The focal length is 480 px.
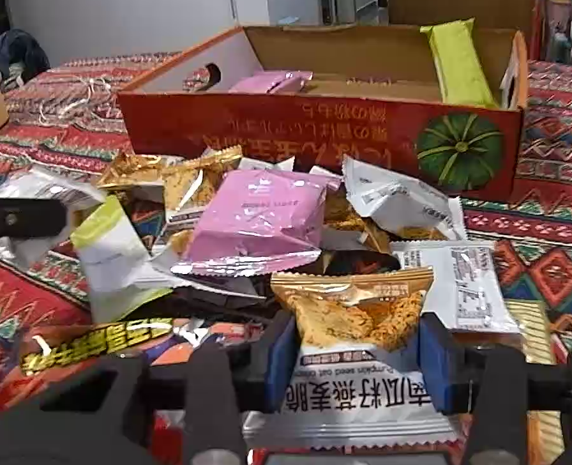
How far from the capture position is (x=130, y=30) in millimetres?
3199

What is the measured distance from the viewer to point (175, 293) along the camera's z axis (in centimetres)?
24.8

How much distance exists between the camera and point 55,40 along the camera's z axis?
3576 mm

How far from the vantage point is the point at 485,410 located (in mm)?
68

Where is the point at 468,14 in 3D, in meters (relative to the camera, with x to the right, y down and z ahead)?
(0.436, -0.540, 1.020)

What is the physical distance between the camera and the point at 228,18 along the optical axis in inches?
111.87

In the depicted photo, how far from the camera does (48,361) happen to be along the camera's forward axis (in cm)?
20.4

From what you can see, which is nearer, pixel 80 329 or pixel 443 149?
pixel 80 329

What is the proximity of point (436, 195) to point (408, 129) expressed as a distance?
4.7 cm

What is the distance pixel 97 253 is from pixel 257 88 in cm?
27.1

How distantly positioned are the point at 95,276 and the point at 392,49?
0.387 meters

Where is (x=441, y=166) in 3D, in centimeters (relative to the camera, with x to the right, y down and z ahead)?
(10.3, -4.4, 30.2)

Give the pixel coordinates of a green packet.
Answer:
(459, 64)

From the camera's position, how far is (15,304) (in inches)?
11.29

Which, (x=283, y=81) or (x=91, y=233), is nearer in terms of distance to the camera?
(x=91, y=233)

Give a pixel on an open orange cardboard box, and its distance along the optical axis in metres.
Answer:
[318, 134], 0.327 metres

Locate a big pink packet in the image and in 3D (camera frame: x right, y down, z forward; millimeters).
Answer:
(261,217), at (-13, -7, 241)

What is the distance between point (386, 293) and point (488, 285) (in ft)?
0.343

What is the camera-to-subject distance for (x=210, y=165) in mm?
310

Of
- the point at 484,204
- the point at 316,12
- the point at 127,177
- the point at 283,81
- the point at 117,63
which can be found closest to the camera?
the point at 484,204
